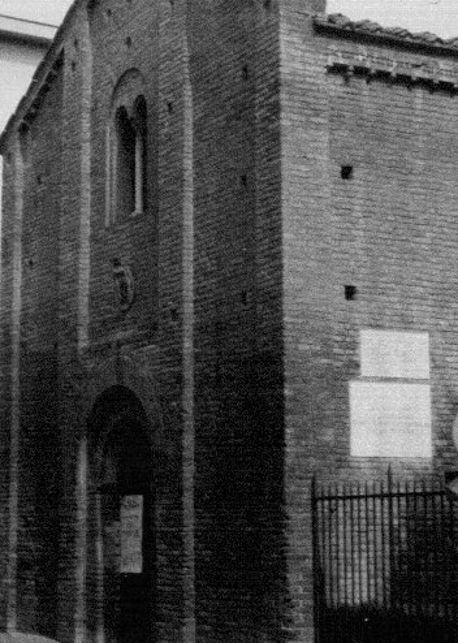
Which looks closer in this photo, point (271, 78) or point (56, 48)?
point (271, 78)

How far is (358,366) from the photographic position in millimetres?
14661

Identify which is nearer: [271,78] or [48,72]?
[271,78]

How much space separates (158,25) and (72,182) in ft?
9.27

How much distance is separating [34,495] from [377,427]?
6.59 m

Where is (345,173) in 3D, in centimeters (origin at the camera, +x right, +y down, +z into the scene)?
(129, -163, 1505)

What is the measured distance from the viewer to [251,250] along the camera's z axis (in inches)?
588

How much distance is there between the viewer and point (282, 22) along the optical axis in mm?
14714

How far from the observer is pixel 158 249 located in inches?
659

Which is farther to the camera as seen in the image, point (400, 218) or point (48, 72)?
point (48, 72)

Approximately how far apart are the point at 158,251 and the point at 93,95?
3358 millimetres

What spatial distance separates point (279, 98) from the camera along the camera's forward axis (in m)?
14.6

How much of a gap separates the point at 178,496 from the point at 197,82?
194 inches

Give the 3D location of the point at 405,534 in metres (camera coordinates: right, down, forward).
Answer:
(1.87, 2.26, 14.52)

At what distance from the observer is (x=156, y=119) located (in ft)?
56.2

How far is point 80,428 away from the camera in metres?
18.3

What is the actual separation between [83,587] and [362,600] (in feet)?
16.8

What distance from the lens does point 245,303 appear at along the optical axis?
15.0 metres

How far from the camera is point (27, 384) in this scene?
65.3 ft

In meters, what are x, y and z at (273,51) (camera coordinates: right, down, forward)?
(0.49, -2.92, 14.76)

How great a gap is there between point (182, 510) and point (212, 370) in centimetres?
165
